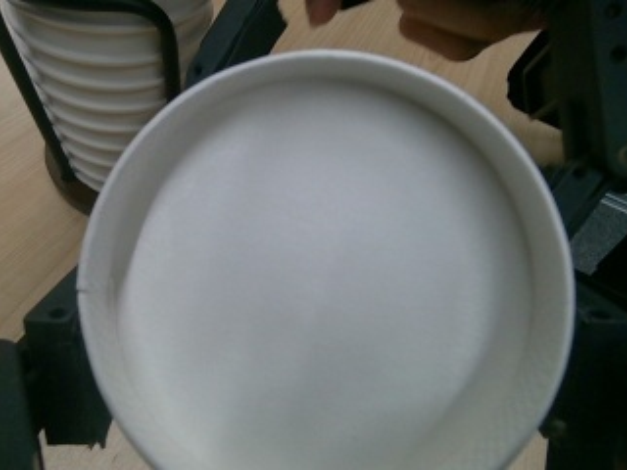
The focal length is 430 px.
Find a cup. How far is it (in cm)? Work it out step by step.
Pixel: (332, 275)
Edge pixels: (81, 260), (571, 260)
Size in pixels = 571 - 81 = 490 px
Real size ~ 7.8 cm
Distance from the camera = focal length * real size / size in pixels = 430 * 7.8 / 490 = 6.8 cm
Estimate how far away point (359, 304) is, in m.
0.073
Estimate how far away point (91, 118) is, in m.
0.192
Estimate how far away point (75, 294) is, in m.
0.078
